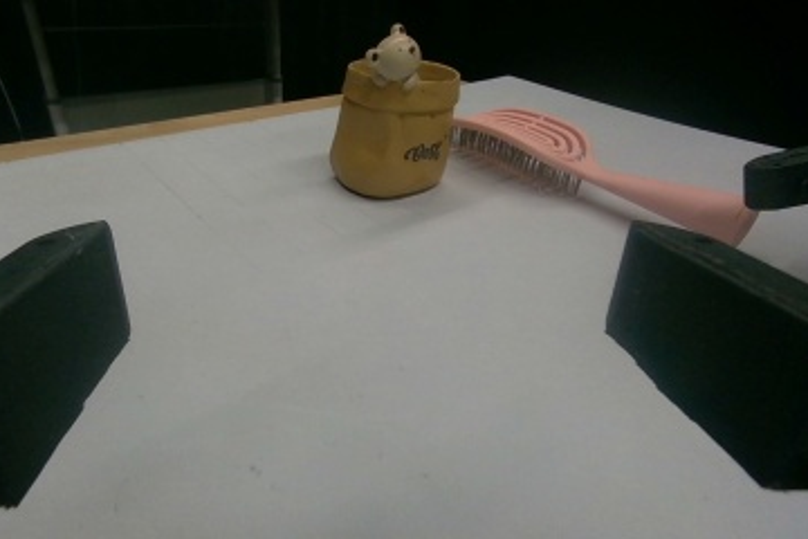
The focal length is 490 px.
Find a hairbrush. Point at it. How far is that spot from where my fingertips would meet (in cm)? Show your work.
Where the fingertips would meet: at (366, 249), depth ≈ 10.8 cm
Hairbrush: at (530, 140), depth ≈ 35.6 cm
Forward = object depth - fingertip depth = 35.6 - 10.8 = 24.8 cm
Right of the fingertips ≈ 13.2 cm
Down from the fingertips ≈ -9.1 cm
Total distance = sqrt(forward^2 + right^2 + down^2) = sqrt(24.8^2 + 13.2^2 + (-9.1)^2) = 29.5 cm
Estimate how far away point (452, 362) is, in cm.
20.8
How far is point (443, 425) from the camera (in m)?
0.180
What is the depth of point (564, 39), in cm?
117.7
